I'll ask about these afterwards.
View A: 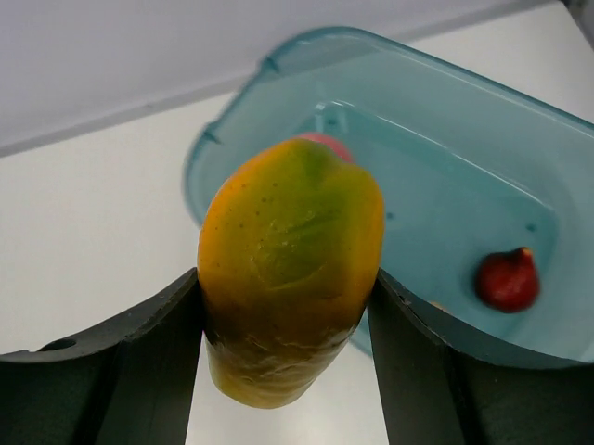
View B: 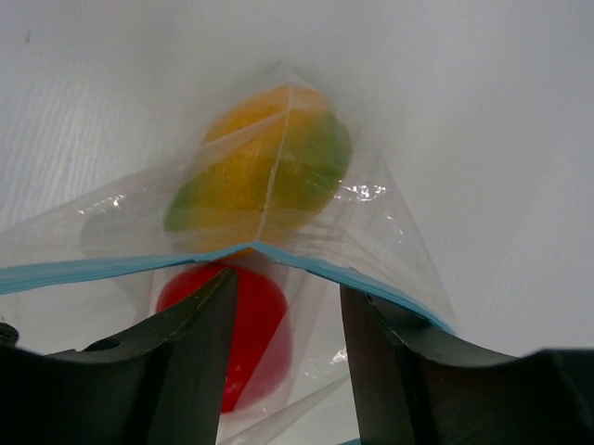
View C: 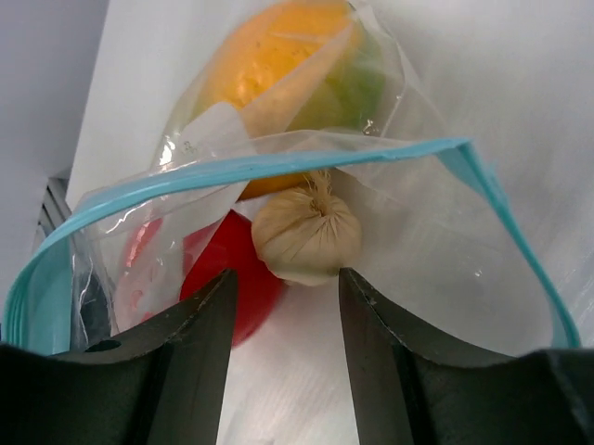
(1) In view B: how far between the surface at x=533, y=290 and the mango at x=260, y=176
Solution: The distance is about 21.4 cm.
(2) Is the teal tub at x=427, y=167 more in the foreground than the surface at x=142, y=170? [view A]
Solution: Yep
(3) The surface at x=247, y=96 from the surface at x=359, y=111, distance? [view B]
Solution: About 6.8 cm.
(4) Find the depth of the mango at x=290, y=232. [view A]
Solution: About 10.5 cm.
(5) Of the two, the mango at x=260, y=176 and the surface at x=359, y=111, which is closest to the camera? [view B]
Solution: The mango at x=260, y=176 is closer.
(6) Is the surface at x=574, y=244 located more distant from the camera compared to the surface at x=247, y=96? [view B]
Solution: Yep
